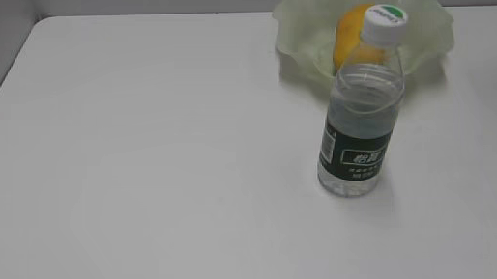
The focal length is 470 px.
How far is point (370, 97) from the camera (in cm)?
36.7
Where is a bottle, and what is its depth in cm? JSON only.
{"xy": [367, 86], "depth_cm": 36.3}
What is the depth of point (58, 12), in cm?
68.5
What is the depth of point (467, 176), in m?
0.46
